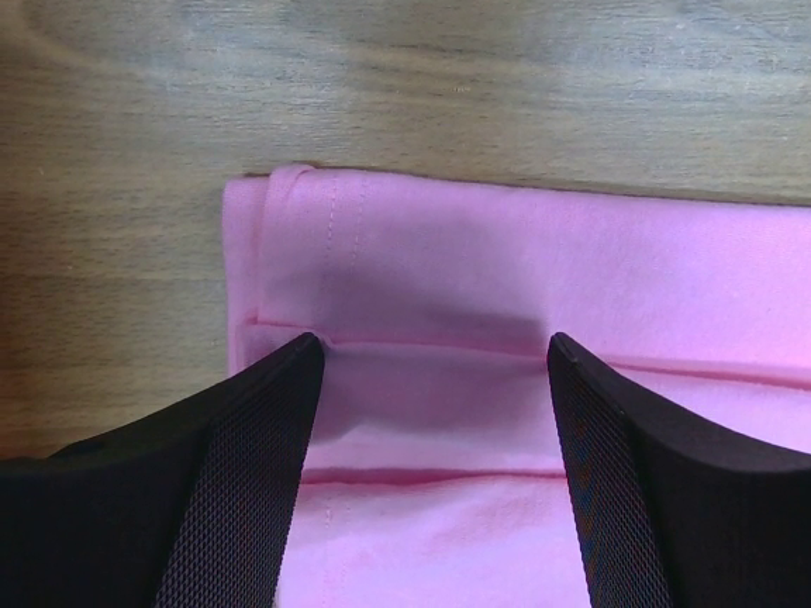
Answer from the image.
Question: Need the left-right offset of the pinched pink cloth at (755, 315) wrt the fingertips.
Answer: 3.7 in to the right

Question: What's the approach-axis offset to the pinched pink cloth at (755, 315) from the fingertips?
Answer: 0.5 in

